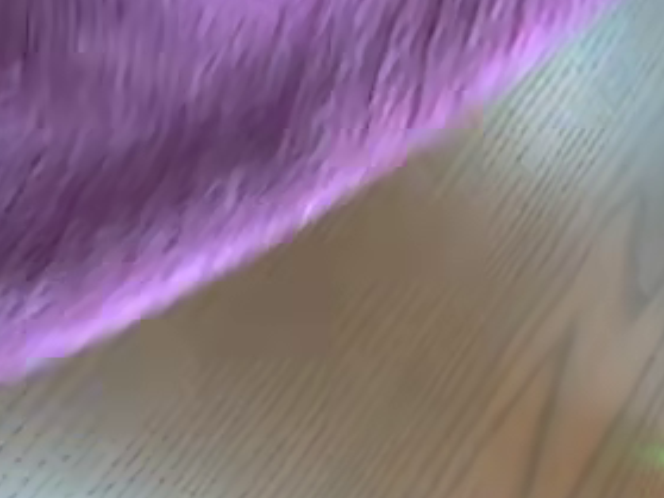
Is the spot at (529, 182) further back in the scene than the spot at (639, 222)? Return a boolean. False
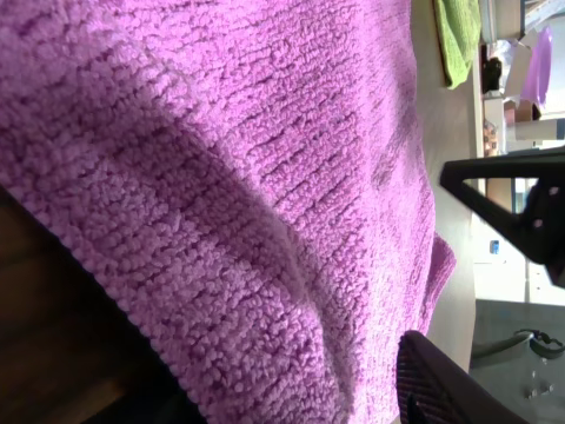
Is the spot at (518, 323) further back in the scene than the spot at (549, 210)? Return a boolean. True
